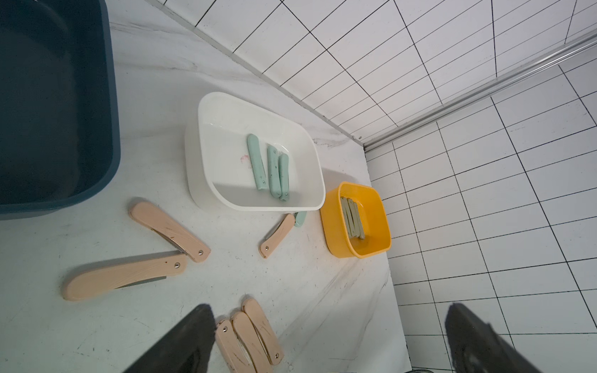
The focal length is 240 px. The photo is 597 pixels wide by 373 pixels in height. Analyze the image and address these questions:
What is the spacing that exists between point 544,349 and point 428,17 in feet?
2.554

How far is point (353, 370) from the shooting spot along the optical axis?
478 mm

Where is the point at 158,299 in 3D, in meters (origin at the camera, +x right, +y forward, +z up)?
(-0.148, 0.281, -0.114)

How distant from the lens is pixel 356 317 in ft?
1.765

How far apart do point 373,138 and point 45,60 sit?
2.811ft

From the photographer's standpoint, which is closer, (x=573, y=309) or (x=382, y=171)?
(x=573, y=309)

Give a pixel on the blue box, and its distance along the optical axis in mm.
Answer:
(107, 75), 248 mm

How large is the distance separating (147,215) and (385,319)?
0.616 m

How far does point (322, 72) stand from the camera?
589 millimetres

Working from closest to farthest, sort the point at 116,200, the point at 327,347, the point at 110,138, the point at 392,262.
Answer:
the point at 110,138 → the point at 116,200 → the point at 327,347 → the point at 392,262

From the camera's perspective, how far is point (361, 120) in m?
0.801

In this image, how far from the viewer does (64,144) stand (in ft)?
0.854

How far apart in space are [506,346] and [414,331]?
832 mm

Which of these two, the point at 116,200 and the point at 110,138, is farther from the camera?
the point at 116,200

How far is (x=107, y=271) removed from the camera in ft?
0.823

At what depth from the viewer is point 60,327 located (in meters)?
0.227

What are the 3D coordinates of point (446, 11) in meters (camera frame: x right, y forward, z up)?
(0.314, 0.466, 0.349)

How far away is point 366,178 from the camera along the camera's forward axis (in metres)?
0.833
